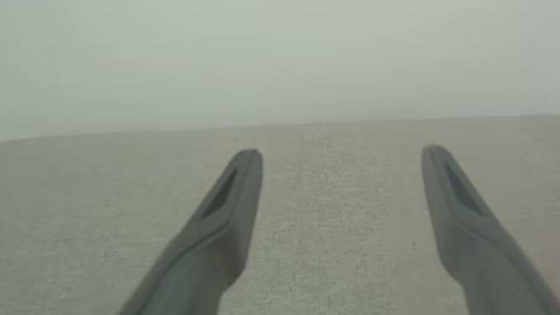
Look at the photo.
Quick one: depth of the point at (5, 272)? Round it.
Approximately 0.30 meters.

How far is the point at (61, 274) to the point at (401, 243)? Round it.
0.23 meters or so.

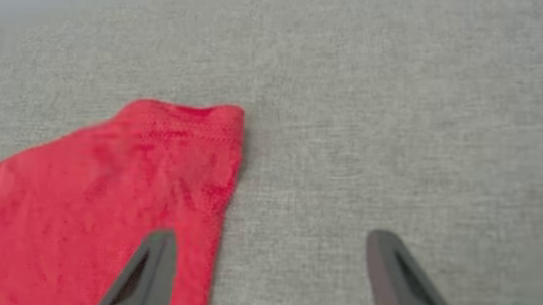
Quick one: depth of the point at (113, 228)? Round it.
Approximately 0.20 meters.

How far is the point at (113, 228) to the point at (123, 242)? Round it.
0.01 meters or so.

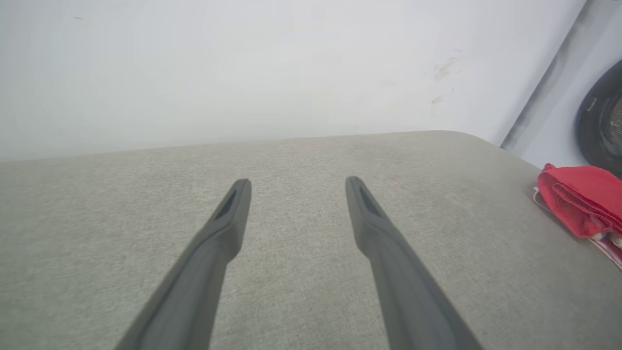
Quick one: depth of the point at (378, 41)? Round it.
Approximately 0.58 meters.

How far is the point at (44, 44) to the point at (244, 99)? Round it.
0.34 meters or so.

